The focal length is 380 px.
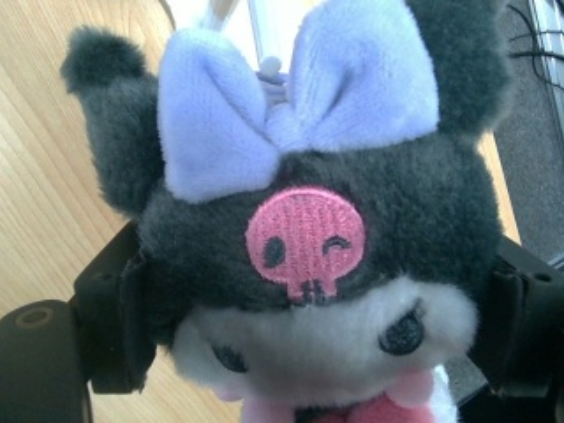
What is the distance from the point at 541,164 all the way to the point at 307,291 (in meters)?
1.416

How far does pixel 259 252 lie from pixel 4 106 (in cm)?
31.5

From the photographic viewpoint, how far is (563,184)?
1.257 m

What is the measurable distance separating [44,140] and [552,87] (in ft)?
4.419

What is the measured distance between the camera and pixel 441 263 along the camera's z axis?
0.068 meters

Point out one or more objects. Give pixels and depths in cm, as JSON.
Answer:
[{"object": "plush toy", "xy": [309, 230], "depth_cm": 6.4}]

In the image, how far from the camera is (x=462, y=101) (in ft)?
0.215

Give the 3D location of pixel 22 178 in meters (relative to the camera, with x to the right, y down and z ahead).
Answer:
(-0.210, -0.026, 0.299)

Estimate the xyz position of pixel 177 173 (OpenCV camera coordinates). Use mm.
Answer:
(-18, -7, 66)

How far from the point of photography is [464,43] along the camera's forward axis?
0.064m

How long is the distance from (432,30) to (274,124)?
0.030 m

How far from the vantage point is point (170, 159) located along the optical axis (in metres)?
0.065

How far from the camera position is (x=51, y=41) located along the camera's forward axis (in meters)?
0.281

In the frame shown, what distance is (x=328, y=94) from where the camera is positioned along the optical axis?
0.205 ft

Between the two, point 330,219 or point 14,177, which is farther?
point 14,177

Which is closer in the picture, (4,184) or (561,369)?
(561,369)

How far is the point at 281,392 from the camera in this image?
0.239 ft
